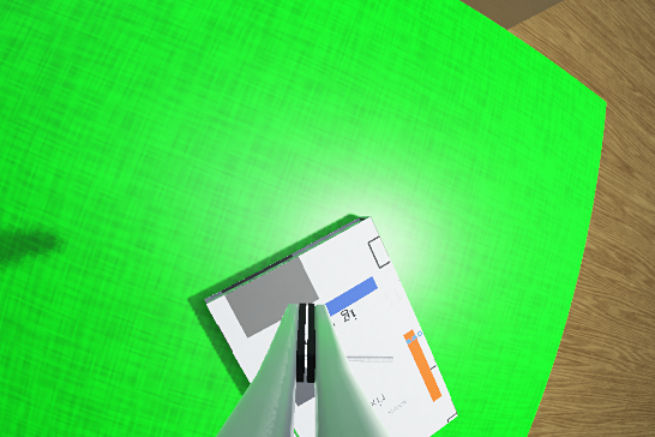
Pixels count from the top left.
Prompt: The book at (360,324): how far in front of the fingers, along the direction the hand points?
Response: about 14.0 cm

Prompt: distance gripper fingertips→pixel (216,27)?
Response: about 22.4 cm

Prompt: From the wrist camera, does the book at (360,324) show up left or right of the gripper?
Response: right

